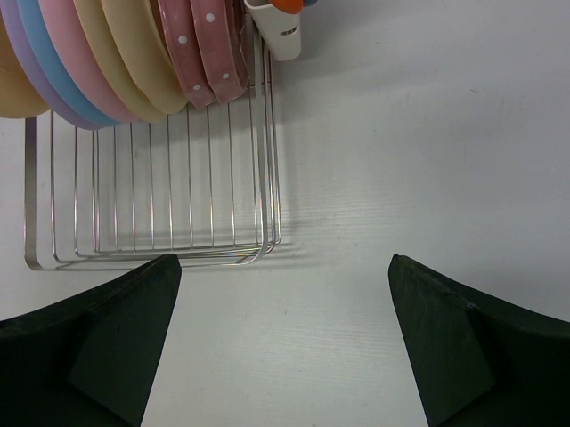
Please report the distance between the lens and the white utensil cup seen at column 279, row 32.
330 mm
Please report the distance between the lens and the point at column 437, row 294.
99 mm
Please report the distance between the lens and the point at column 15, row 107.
364 mm
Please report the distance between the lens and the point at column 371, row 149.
396 mm
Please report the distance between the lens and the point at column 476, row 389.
80 mm
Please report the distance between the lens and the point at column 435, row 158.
374 mm
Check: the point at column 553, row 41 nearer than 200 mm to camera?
no
